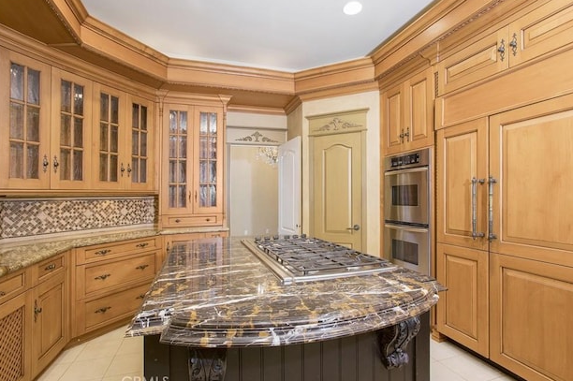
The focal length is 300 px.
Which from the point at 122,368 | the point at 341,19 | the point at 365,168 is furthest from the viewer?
the point at 365,168

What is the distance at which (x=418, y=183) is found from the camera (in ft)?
8.85

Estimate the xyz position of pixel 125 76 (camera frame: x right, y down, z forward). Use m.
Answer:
(-1.62, -1.16, 3.10)

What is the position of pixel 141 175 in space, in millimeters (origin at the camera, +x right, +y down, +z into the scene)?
(-1591, -165, 3367)

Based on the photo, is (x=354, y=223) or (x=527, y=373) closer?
(x=527, y=373)

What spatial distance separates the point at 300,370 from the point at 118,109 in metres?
3.02

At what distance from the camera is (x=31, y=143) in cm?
238

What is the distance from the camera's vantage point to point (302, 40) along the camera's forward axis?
301cm

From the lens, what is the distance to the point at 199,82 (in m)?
3.39

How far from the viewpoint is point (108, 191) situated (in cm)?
297

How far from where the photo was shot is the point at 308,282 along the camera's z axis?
1.26 metres

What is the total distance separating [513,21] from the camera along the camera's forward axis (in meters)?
1.94

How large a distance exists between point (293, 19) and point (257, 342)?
2.62 metres

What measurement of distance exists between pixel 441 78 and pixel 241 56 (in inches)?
80.9

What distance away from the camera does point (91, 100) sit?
2835 millimetres

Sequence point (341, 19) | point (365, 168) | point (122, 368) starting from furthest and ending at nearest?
point (365, 168), point (341, 19), point (122, 368)

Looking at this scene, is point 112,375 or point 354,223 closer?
point 112,375

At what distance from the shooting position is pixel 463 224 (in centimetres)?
227

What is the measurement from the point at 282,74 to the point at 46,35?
7.20 feet

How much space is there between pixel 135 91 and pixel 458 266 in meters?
3.49

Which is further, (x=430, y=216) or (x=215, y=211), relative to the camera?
(x=215, y=211)

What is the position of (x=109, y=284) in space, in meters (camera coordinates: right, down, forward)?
(-1.59, 0.84, 2.74)

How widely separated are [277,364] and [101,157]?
107 inches
